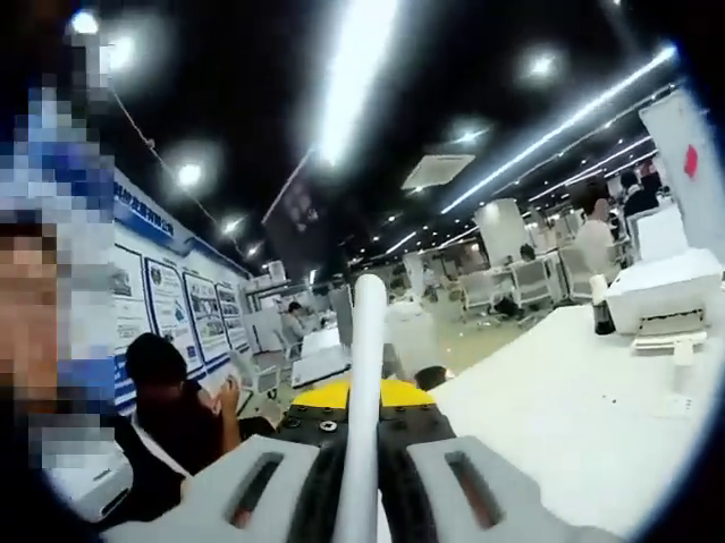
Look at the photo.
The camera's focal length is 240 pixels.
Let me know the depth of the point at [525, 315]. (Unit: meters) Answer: 2.693 m, roughly.
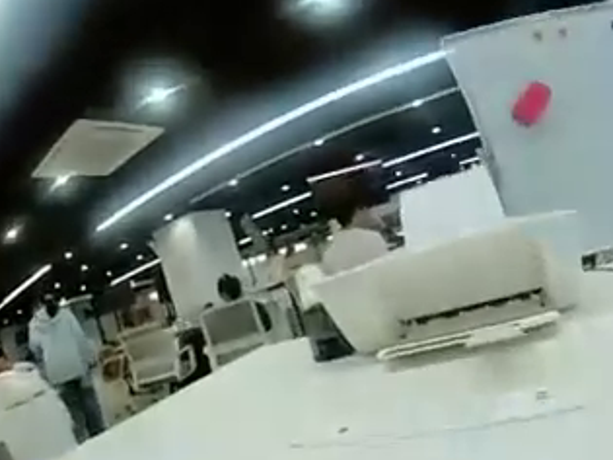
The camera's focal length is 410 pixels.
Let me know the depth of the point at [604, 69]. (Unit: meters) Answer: 0.726 m, roughly.
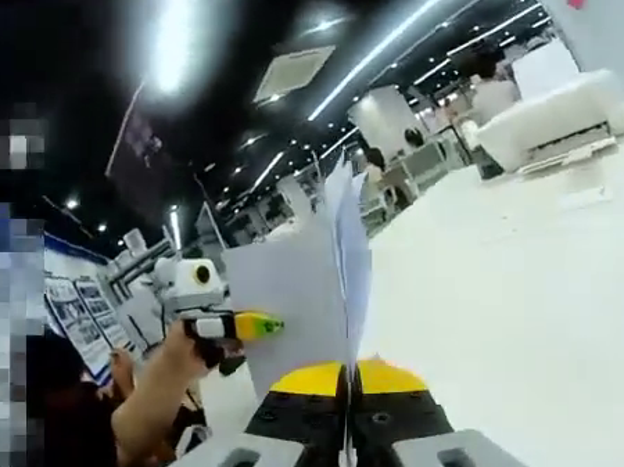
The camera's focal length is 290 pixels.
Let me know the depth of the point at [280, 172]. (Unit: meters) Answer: 5.089 m, roughly.
